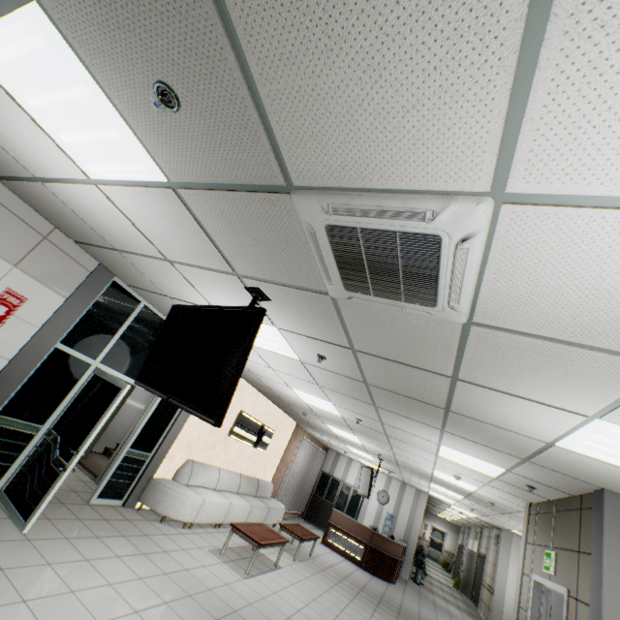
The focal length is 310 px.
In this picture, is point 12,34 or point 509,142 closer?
point 509,142

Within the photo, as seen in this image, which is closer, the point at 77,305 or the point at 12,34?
the point at 12,34

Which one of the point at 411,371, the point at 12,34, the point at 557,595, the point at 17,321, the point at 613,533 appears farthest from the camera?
the point at 557,595

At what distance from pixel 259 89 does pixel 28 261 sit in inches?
170

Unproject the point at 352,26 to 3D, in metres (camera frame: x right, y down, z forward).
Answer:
(0.14, -0.92, 1.00)

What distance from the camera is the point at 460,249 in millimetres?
1505

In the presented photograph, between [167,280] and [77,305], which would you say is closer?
[167,280]

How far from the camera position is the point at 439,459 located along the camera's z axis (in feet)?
20.7

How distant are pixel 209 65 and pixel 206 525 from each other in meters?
8.67

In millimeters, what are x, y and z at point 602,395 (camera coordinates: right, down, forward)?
(1987, 583, 2109)

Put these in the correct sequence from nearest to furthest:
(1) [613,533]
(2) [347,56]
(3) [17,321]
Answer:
(2) [347,56] < (1) [613,533] < (3) [17,321]

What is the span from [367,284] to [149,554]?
548 cm

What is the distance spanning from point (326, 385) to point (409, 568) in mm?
12656

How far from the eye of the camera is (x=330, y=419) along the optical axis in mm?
7984

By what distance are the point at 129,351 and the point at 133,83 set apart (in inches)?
193

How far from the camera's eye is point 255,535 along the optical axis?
618 centimetres

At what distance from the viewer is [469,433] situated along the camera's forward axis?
4.04 m

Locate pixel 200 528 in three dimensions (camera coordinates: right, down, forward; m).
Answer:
(-2.42, 4.80, 6.81)

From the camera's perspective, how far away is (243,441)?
8977 millimetres

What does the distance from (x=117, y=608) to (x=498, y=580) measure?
47.3 ft

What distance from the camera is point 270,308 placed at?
131 inches

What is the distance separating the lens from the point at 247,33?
1.15 metres

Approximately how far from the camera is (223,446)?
327 inches
